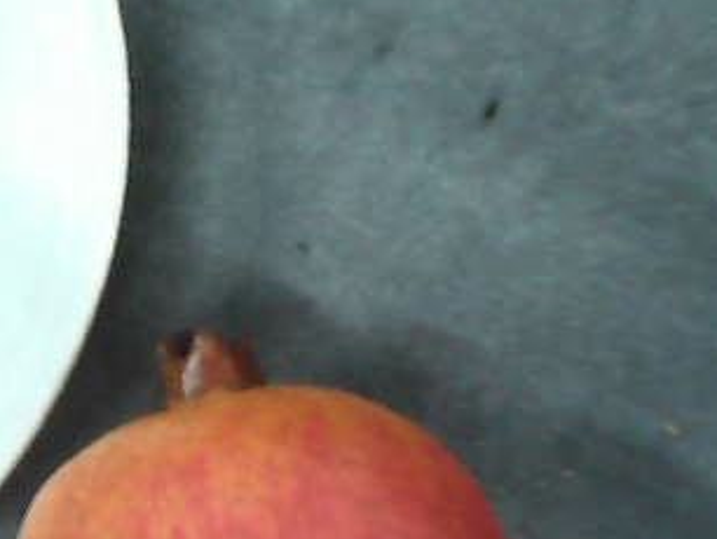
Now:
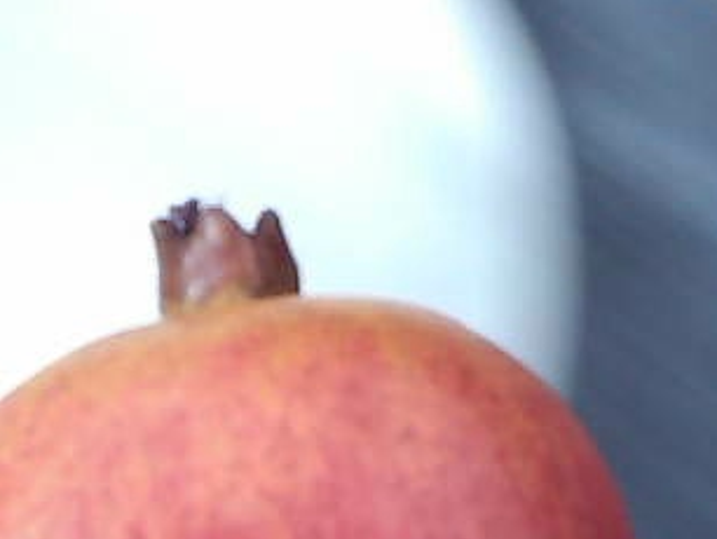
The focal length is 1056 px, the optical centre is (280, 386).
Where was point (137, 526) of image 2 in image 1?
moved
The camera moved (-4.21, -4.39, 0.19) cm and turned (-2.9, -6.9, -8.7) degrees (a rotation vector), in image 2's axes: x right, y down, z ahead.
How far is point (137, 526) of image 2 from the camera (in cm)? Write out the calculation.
Match in image 1: it moved, so can't triangulate
Depth: about 8.7 cm
